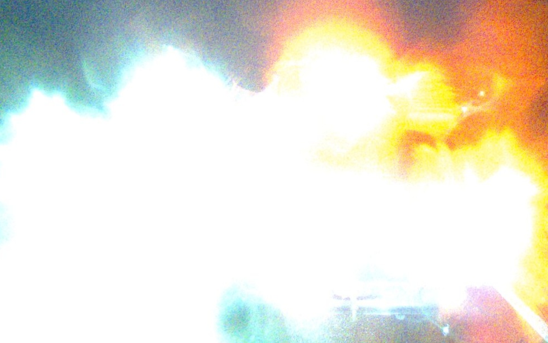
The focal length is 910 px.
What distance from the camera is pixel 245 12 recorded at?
5.20 m

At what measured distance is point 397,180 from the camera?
206 inches

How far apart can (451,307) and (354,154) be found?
1.02 metres

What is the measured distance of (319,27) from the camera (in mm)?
5239

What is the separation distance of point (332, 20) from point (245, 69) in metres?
0.58

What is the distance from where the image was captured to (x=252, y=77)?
5297 mm

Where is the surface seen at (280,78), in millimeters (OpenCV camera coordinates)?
(41, -529, 5436)

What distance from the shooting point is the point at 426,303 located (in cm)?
526

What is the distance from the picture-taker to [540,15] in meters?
35.4

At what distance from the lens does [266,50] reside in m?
5.32

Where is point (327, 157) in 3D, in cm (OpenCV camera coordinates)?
(31, -8, 526)

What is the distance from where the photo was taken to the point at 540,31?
36846 millimetres

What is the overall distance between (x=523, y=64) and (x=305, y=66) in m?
33.4

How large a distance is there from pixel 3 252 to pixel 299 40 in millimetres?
5724

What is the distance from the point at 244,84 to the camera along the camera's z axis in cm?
532

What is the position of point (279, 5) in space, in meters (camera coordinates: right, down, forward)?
(0.03, -0.91, 5.17)
